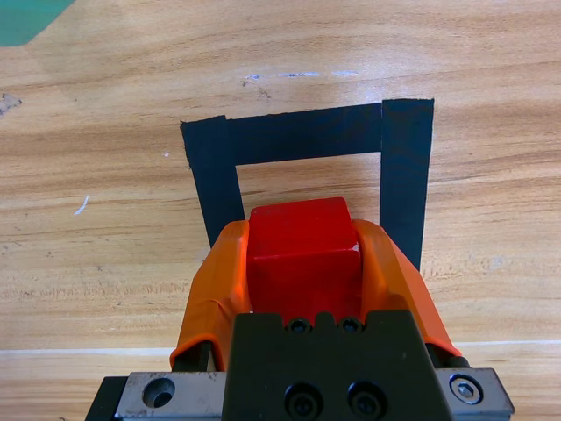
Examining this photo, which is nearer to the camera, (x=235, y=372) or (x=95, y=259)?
(x=235, y=372)

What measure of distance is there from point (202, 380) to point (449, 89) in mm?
130

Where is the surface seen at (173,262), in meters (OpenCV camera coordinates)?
(-0.054, 0.026, 0.178)

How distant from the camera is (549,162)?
141mm

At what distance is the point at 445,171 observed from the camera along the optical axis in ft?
0.478

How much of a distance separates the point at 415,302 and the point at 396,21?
9.8 centimetres

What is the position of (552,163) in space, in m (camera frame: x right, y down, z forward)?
(0.113, -0.020, 0.141)

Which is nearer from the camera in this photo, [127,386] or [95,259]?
[127,386]

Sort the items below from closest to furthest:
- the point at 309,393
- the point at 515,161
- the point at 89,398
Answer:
the point at 309,393
the point at 515,161
the point at 89,398

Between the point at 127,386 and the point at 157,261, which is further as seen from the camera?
the point at 157,261

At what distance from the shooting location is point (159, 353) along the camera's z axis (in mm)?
209

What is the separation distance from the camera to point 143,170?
156 millimetres

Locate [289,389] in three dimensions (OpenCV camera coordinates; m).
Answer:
(0.002, 0.031, 0.060)

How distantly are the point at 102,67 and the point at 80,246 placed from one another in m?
0.092

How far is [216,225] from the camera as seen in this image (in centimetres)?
16.6

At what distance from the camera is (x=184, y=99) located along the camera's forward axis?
141mm

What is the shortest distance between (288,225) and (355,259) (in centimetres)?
2.9

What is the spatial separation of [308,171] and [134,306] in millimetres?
126

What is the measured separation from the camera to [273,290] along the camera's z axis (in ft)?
0.401

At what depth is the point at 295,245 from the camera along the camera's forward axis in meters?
0.120

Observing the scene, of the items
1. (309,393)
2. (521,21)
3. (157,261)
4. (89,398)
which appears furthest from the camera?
(89,398)

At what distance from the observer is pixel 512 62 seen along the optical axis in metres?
0.125
